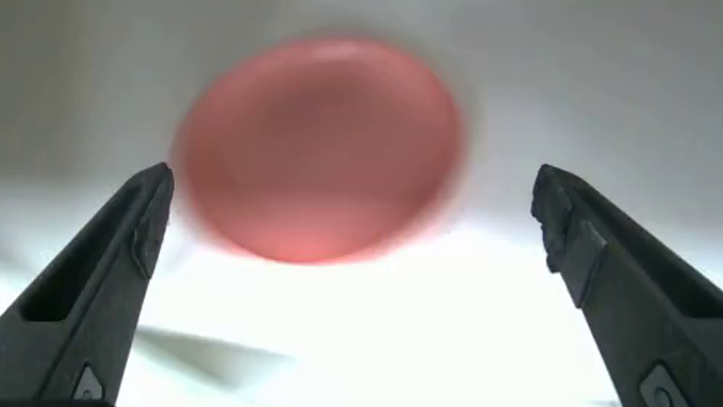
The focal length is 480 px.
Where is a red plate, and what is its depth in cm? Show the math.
Pixel: (318, 147)
Edges: (173, 151), (462, 151)
Apparent size = 462 - 173 = 289 px
Real size ~ 17.7 cm
Depth = focal length * real size / apparent size = 480 * 17.7 / 289 = 29.4 cm
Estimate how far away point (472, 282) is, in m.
0.230
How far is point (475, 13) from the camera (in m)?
0.318
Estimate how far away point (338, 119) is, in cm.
28.9
